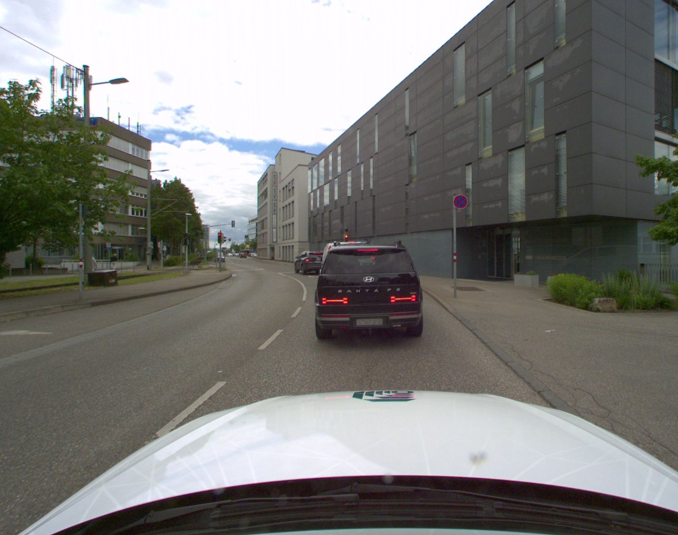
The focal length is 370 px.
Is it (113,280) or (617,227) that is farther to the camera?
(113,280)

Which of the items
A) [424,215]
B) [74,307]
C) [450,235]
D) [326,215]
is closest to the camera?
[74,307]

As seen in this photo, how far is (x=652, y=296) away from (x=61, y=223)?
18.1m

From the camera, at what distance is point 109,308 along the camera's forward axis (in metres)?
12.0

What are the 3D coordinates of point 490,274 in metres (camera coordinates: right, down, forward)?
(8.88, 0.40, 20.86)

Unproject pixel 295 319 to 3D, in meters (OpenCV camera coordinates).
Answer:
(-0.96, 1.19, 8.91)

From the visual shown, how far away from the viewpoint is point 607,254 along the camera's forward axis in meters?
14.7

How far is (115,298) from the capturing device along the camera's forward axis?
13.6 metres

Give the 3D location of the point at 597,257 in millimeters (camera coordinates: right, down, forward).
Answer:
(11299, -409, 15068)

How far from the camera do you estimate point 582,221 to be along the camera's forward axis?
587 inches

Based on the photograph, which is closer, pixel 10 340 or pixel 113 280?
pixel 10 340

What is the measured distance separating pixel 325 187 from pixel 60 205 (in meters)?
32.8

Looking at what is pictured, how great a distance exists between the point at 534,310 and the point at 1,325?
12.1m

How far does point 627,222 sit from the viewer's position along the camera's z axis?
13.9 meters

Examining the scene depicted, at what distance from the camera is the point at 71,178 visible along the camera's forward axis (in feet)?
42.0

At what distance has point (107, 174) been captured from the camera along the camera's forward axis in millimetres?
12831

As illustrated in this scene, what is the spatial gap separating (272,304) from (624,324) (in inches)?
356

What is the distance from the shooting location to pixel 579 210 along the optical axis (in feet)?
40.8

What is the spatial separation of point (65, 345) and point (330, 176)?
35.6 meters

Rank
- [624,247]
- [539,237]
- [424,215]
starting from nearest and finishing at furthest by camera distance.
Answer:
[624,247], [539,237], [424,215]

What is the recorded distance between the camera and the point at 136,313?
433 inches

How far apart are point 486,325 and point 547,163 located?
988 centimetres

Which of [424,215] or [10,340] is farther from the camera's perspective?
[424,215]
